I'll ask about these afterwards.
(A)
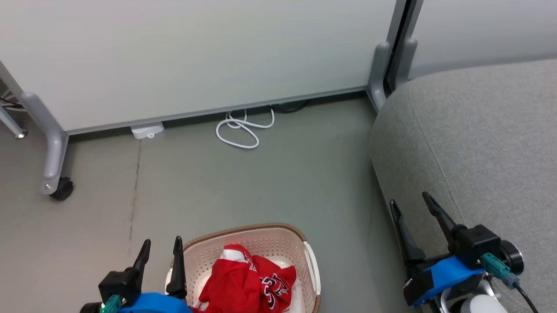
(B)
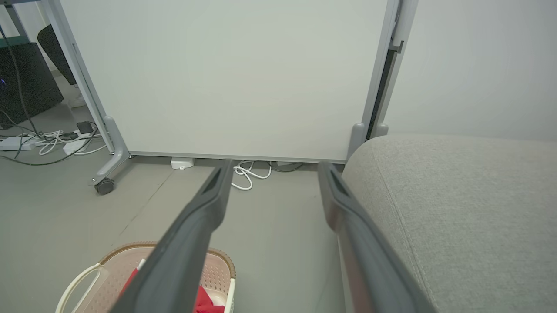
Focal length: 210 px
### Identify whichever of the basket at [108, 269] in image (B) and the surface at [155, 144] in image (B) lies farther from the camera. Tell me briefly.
The surface at [155, 144] in image (B) is farther.

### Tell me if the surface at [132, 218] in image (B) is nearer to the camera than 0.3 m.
nope

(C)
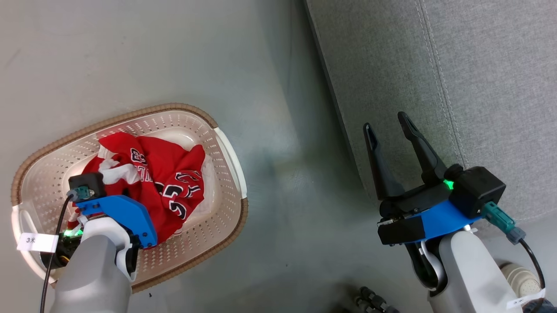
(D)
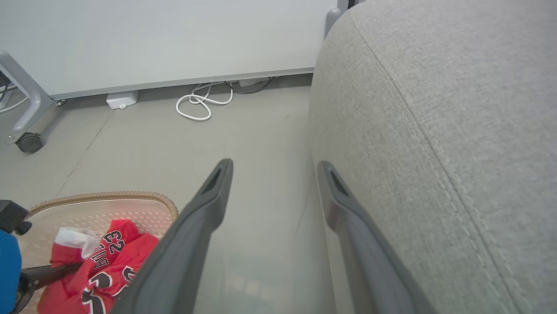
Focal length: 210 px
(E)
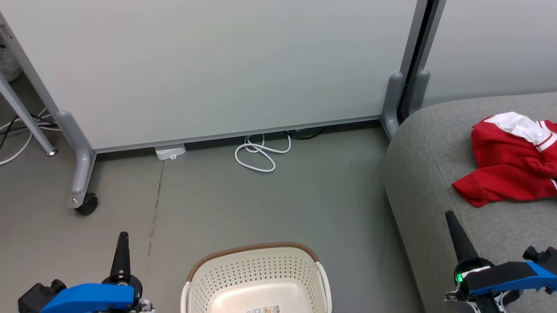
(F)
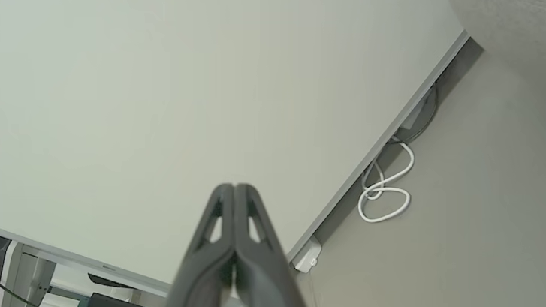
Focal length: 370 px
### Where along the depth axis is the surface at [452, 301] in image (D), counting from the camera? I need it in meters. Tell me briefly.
Depth: 0.096 m.

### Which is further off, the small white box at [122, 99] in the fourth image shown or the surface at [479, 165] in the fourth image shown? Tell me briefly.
It's the small white box at [122, 99] in the fourth image shown.

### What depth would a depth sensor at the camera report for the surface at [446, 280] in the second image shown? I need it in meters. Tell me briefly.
0.204 m, roughly.

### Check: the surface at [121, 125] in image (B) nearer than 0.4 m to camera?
nope

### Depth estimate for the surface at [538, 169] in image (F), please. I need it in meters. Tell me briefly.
Estimated at 0.575 m.

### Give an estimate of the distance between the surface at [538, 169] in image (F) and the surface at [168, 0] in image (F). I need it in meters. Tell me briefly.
Around 0.650 m, point to point.

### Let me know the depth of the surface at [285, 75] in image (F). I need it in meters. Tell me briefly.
Its depth is about 0.730 m.

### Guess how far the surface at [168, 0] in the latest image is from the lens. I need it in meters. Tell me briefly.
Approximately 0.636 m.

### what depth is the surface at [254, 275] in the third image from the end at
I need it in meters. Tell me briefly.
0.392 m from the camera.

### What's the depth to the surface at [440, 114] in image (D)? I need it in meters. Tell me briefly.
Estimated at 0.137 m.

